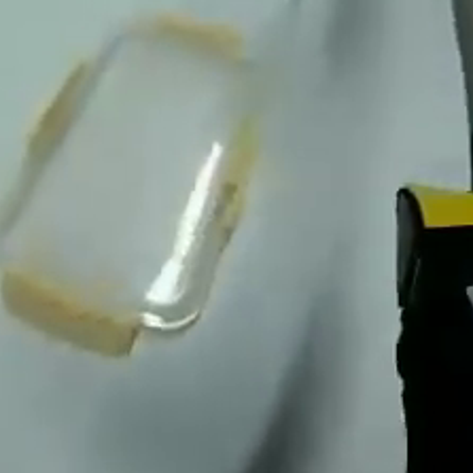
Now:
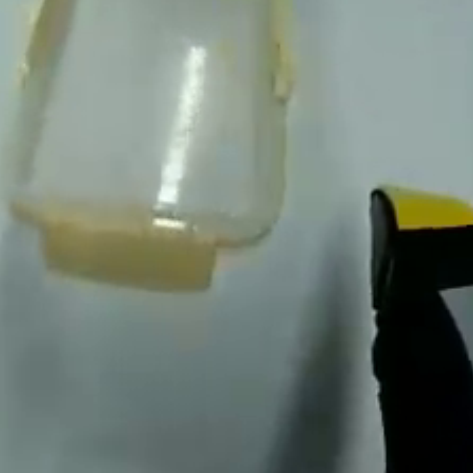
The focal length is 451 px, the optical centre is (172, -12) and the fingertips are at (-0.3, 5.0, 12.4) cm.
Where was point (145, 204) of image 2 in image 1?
[90, 279]
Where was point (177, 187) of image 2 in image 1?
[121, 273]
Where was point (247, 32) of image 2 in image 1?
[217, 166]
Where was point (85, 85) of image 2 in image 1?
[71, 178]
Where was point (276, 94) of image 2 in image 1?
[223, 224]
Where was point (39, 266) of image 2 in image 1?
out of view
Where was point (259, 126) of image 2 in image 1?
[204, 244]
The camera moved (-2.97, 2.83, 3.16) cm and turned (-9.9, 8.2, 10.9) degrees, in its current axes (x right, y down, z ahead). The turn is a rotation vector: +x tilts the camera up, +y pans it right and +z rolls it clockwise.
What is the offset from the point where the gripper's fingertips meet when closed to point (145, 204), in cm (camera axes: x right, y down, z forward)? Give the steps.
In image 1: (90, 279)
Lens distortion: noticeable, but triangulation still works here
With the camera's turn undone = (90, 279) rotated by (9.9, -8.2, -10.9) degrees = (79, 200)
Shift in x = 79 - 145 = -66 px
Pixels from centre = 79 - 172 = -93 px
Depth = (focal length * move right - pixels from centre * move ahead) / shift = (451 * (-2.97) - (-93) * 3.16) / (-66) = (-1339.47 - (-293.88)) / (-66) = -1045.59 / (-66) = 15.8 cm
Right of the camera ≈ -1.1 cm
Down from the camera ≈ 8.2 cm
Offset = (right, down, depth) - fingertips = (-1.1, 8.2, 15.8) - (-0.3, 5.0, 12.4) = (-0.8, 3.2, 3.4) cm
Would the fingertips close on that exact spot? no
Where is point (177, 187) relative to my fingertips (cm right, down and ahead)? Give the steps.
In image 1: (121, 273)
Lens distortion: noticeable, but triangulation still works here
With the camera's turn undone = (121, 273) rotated by (9.9, -8.2, -10.9) degrees = (106, 188)
Shift in x = 106 - 177 = -71 px
Pixels from centre = 106 - 172 = -66 px
Depth = (focal length * move right - pixels from centre * move ahead) / shift = (451 * (-2.97) - (-66) * 3.16) / (-71) = (-1339.47 - (-208.56)) / (-71) = -1130.91 / (-71) = 15.9 cm
Right of the camera ≈ 0.2 cm
Down from the camera ≈ 7.6 cm
Offset = (right, down, depth) - fingertips = (0.2, 7.6, 15.9) - (-0.3, 5.0, 12.4) = (0.5, 2.6, 3.5) cm
Would the fingertips close on that exact spot? no
